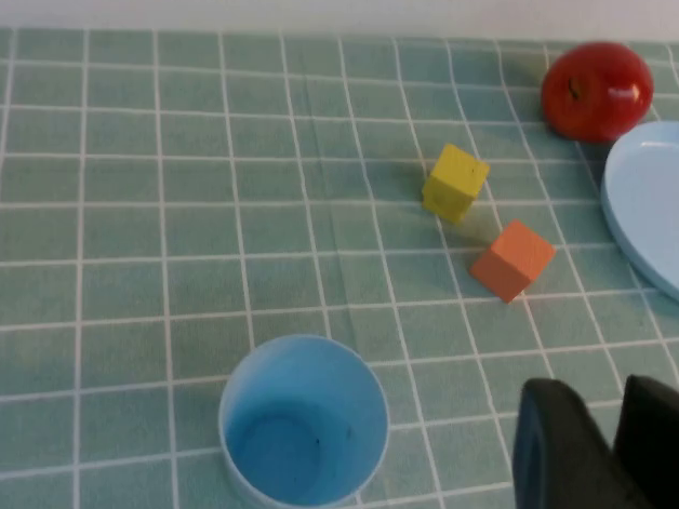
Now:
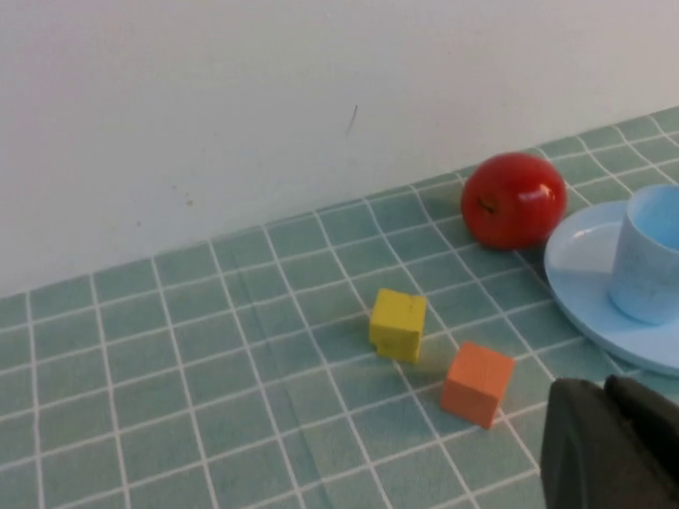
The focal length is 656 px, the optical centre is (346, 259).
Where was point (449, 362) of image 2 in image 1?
[490, 233]
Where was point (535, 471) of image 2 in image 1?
[539, 352]
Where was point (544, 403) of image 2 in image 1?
[562, 295]
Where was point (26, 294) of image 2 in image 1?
[85, 32]
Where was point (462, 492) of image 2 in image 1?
[470, 351]
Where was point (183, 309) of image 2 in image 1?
[242, 101]
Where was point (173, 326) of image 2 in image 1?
[229, 115]
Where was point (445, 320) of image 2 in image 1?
[493, 191]
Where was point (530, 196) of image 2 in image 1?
[619, 93]
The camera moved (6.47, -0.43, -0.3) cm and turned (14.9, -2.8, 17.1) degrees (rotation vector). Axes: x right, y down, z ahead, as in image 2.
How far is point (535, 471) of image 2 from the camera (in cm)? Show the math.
Same point in image 1: (539, 352)
Lens distortion: small
Without the rotation = (539, 352) rotated by (-14.9, 2.8, -17.1) degrees = (634, 464)
Disparity in x = 634 - 535 = 99 px
Pixels from centre = 634 - 346 = 288 px
Depth = (focal length * move right - pixels from centre * move ahead) / disparity = (656 * 6.47 - 288 * (-0.3)) / 99 = (4244.32 - (-86.4)) / 99 = 4330.72 / 99 = 43.7 cm
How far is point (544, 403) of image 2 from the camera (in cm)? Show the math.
Same point in image 1: (562, 295)
Lens distortion: small
Without the rotation = (562, 295) rotated by (-14.9, 2.8, -17.1) degrees = (634, 397)
Disparity in x = 634 - 544 = 90 px
Pixels from centre = 634 - 346 = 288 px
Depth = (focal length * move right - pixels from centre * move ahead) / disparity = (656 * 6.47 - 288 * (-0.3)) / 90 = (4244.32 - (-86.4)) / 90 = 4330.72 / 90 = 48.1 cm
